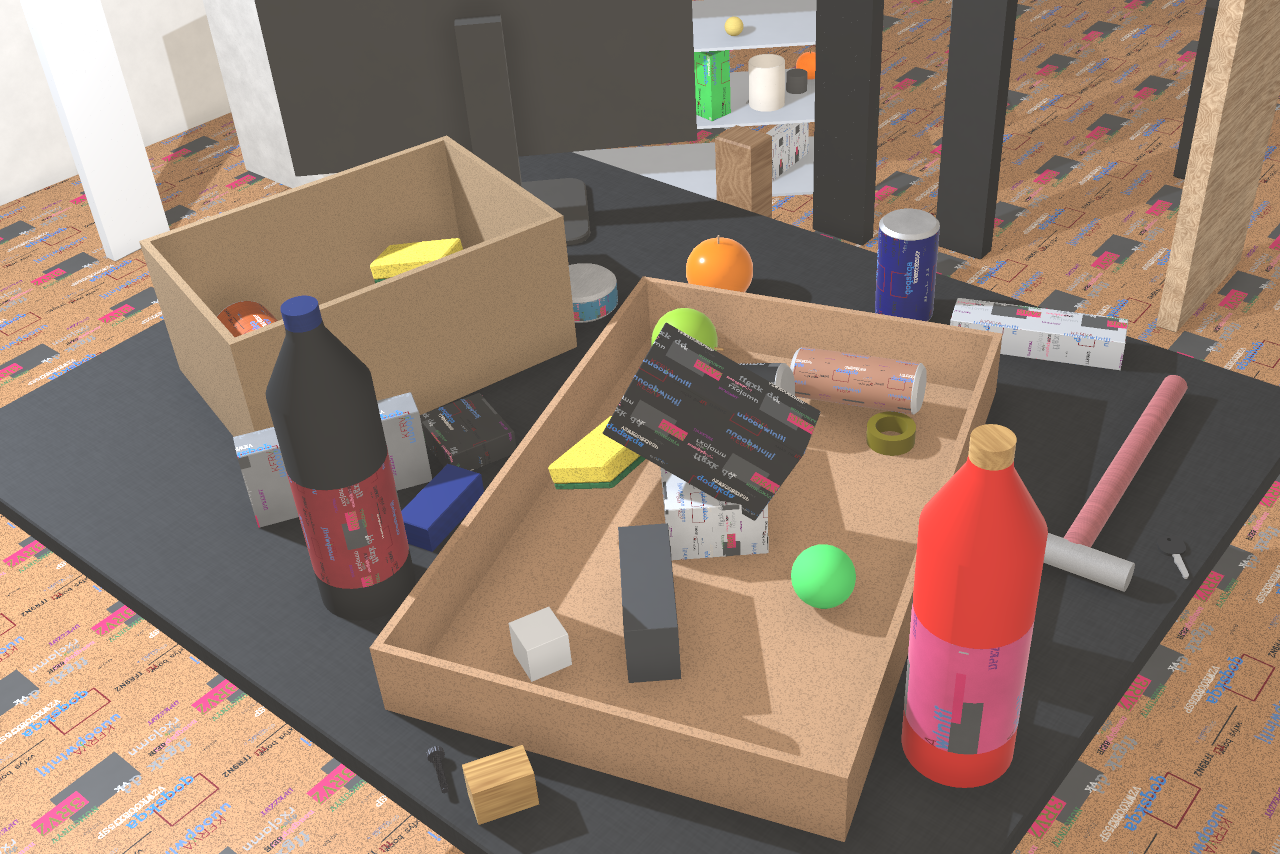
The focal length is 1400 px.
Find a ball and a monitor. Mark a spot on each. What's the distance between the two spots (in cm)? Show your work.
Ball: at (823, 576), depth ≈ 120.8 cm
Monitor: at (481, 81), depth ≈ 170.0 cm
Difference across the image ≈ 65.2 cm
Depth difference = 170.0 - 120.8 = 49.2 cm
Straight-line distance = √(difference across the image² + depth difference²) = √(65.2² + 49.2²) = 81.7 cm
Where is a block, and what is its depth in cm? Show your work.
Location: (648, 604)
Opposite edges: (642, 525), (654, 680)
Apparent span = √((654 - 642)² + (680 - 525)²) = 155 px
Real span ≈ 14.2 cm
Distance = focal length × real span / apparent span = 1400 × 14.2 / 155 = 128.3 cm
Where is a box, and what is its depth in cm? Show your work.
Location: (712, 422)
Opposite edges: (634, 378), (792, 468)
Apparent span = √((792 - 634)² + (468 - 378)²) = 182 px
Real span ≈ 15.9 cm
Distance = focal length × real span / apparent span = 1400 × 15.9 / 182 = 122.3 cm
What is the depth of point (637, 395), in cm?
122.9
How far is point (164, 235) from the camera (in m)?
1.518
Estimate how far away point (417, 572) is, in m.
1.318
